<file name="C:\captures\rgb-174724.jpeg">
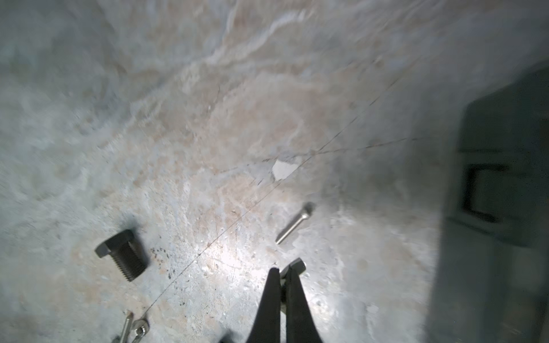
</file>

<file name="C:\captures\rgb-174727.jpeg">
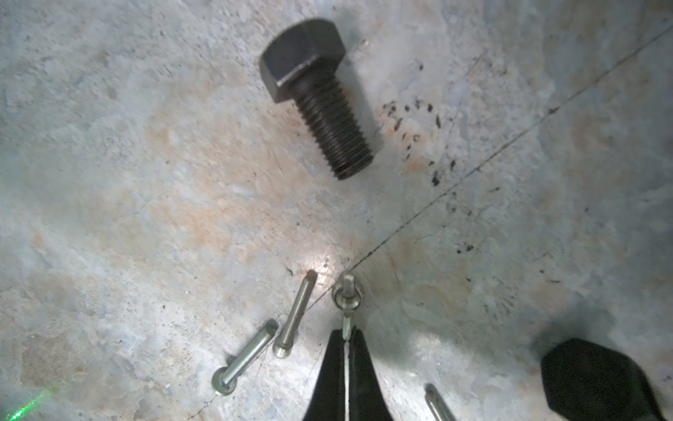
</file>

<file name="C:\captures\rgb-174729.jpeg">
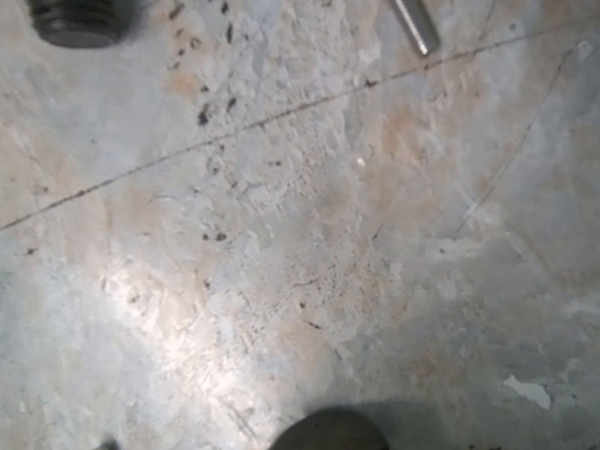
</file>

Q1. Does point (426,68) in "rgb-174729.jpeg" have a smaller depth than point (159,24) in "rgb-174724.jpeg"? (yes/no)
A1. Yes

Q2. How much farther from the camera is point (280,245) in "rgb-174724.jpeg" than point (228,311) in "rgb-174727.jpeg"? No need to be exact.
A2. 0.05 m

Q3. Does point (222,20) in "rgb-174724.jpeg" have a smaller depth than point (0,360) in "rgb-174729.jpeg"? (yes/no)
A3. No

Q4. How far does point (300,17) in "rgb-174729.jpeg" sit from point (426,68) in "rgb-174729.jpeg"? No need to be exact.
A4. Roughly 0.03 m

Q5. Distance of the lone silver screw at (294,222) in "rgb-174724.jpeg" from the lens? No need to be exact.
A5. Roughly 0.15 m

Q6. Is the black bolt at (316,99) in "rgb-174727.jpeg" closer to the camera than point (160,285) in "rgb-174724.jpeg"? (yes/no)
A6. Yes

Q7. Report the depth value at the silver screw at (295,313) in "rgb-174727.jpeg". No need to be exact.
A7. Roughly 0.10 m

